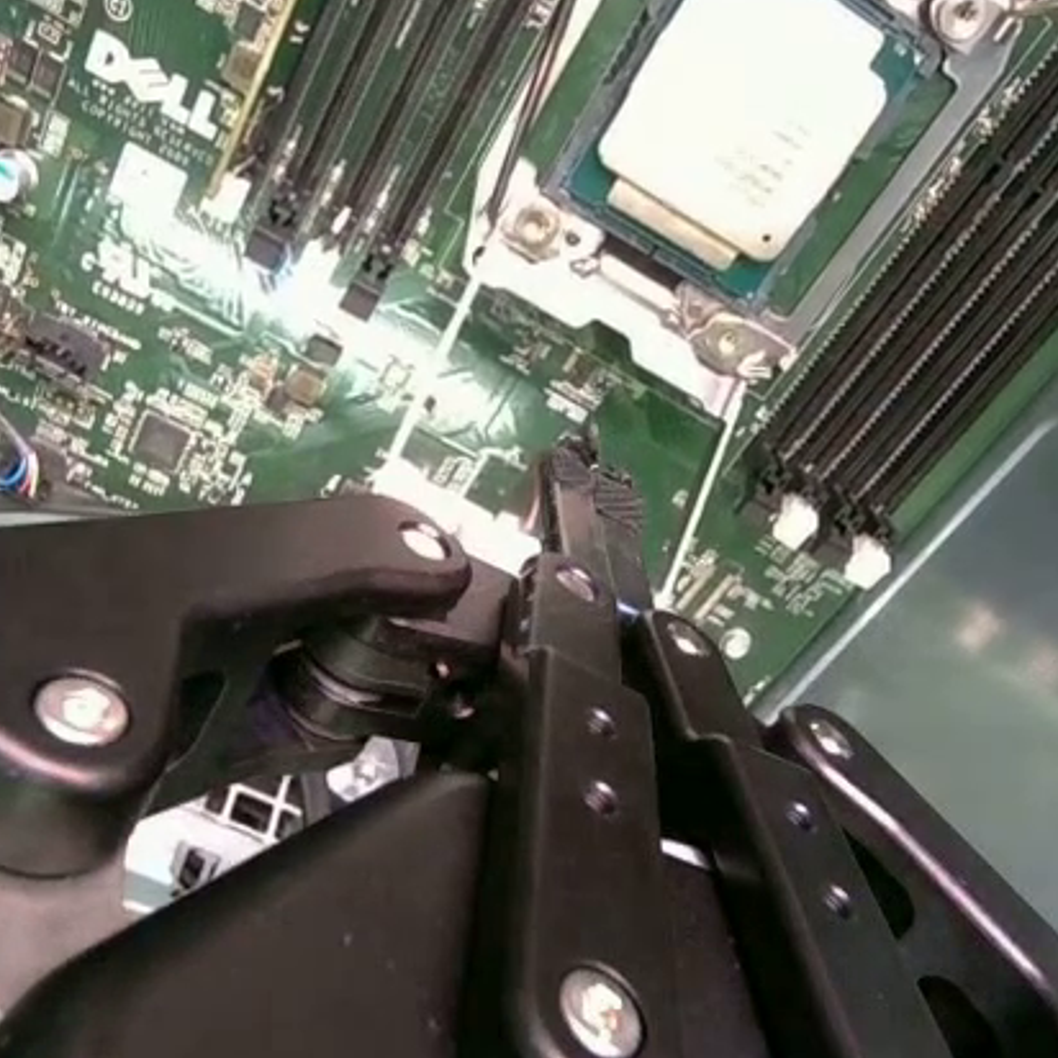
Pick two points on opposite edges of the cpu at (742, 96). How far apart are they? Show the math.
Physical size ≈ 4.2 cm
Edges: (656, 41), (847, 162)
Size in pixels = √((847 − 656)² + (162 − 41)²) = 226 px
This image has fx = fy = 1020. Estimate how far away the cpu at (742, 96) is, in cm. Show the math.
Distance = focal length × physical size / size in pixels = 1020 × 4.2 / 226 = 19.0 cm
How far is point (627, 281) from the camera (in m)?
0.203
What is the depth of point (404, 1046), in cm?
6.2
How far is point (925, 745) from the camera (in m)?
0.208
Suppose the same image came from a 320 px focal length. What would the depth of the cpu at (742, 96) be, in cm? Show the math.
Distance = focal length × physical size / size in pixels = 320 × 4.2 / 226 = 5.9 cm
